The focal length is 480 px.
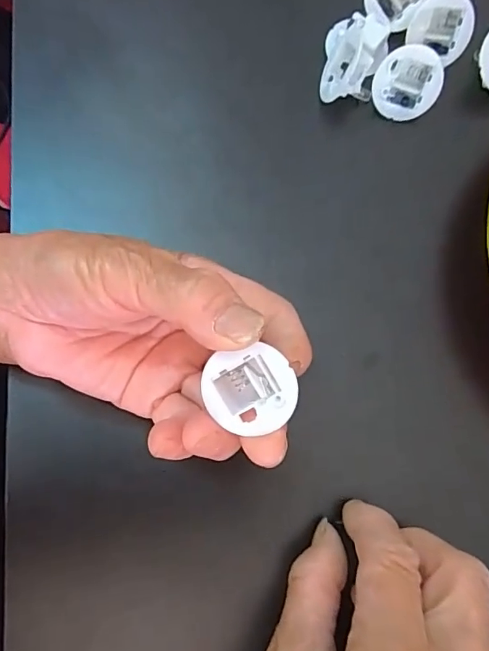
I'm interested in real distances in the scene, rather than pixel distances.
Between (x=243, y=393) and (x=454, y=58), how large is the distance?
0.22 metres

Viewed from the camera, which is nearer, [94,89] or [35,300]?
[35,300]

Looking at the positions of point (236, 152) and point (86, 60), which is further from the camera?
point (236, 152)

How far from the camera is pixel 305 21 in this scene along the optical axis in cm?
37.4

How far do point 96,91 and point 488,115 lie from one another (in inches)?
12.37

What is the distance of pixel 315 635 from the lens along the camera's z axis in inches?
6.36

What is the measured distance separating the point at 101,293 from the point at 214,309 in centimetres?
4.2

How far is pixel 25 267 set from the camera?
17.8 centimetres

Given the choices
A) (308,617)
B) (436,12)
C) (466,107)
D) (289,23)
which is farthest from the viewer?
(289,23)

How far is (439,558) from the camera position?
16.9 cm

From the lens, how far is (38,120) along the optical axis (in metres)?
0.46

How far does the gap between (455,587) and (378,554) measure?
1.06 inches

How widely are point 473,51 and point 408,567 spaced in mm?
260

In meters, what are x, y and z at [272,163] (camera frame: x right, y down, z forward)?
(0.027, -0.160, 0.501)

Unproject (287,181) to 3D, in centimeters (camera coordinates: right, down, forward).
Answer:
(4.4, -14.5, 51.2)

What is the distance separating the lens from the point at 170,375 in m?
0.19

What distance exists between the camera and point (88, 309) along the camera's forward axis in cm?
17.4

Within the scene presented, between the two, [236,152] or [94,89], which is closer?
[94,89]

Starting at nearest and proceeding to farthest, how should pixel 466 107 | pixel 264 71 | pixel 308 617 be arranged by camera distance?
1. pixel 308 617
2. pixel 466 107
3. pixel 264 71

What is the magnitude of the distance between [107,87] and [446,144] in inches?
11.17

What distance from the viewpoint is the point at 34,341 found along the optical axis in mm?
189

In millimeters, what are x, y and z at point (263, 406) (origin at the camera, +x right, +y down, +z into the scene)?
(6, 28, 163)

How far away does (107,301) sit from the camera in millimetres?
169
